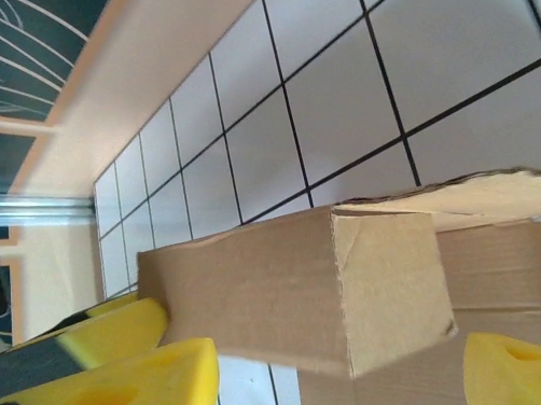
[request] Give the distance from the end effector fingertips to the box located at [513, 262]. Roughly is fine.
[reply] Roughly 17 centimeters
